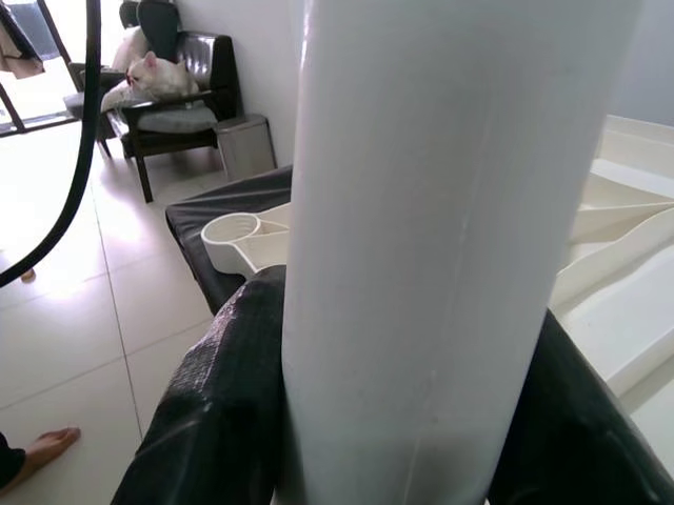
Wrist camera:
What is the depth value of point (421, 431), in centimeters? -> 5 cm
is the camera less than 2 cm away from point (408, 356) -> nope
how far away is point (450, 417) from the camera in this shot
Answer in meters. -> 0.06 m
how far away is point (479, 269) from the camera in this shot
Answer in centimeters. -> 6 cm
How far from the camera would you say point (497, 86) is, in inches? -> 2 in
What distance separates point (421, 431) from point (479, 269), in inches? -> 1 in
